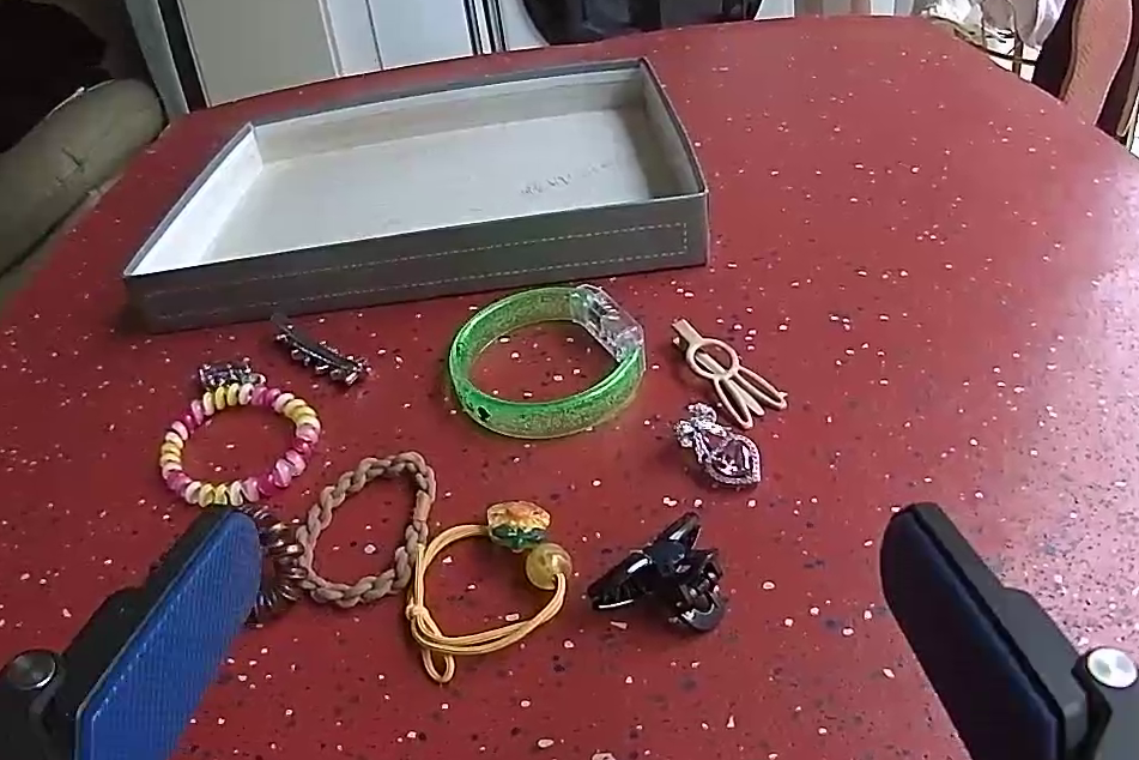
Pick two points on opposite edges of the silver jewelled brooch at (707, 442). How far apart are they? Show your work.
True size ≈ 3.3 cm
Endpoints: (679, 419), (757, 483)
Size in pixels = √((757 − 679)² + (483 − 419)²) = 101 px
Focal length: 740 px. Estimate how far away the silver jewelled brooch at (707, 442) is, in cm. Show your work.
Distance = focal length × true size / size in pixels = 740 × 3.3 / 101 = 24.2 cm
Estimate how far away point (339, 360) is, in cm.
29.7
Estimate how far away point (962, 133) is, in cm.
41.9
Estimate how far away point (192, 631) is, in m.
0.082
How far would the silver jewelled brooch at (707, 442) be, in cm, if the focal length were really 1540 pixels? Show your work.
Distance = focal length × true size / size in pixels = 1540 × 3.3 / 101 = 50.3 cm
